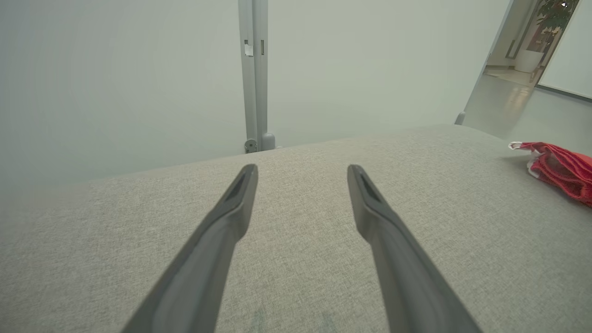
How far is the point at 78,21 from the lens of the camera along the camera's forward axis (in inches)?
15.52

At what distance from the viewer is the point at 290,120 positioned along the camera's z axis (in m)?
0.707

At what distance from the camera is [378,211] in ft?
0.258

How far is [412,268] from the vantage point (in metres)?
0.060

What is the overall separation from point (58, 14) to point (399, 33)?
83.4 centimetres

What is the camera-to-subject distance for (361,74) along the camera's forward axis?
728mm

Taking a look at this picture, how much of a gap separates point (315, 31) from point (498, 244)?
591mm

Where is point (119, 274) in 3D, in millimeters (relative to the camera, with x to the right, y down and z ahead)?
(-139, 91, 172)

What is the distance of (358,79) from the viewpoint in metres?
0.733

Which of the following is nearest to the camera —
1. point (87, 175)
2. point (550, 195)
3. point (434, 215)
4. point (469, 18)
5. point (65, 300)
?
point (65, 300)

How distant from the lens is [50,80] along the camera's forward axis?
0.416 metres

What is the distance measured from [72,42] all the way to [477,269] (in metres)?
0.700

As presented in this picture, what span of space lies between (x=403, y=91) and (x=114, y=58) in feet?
2.837

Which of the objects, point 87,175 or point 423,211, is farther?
point 87,175

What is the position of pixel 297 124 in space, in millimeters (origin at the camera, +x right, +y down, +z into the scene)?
(5, -114, 724)

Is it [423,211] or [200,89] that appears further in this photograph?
[200,89]

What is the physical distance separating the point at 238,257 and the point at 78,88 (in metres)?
0.520

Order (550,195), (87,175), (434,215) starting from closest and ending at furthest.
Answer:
(434,215)
(550,195)
(87,175)

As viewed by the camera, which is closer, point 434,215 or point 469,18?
point 434,215

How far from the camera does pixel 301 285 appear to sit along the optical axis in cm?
17.5

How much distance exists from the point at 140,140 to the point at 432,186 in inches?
24.22

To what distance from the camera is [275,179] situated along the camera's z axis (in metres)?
0.294

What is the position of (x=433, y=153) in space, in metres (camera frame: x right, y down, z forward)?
(0.238, -0.011, 0.388)
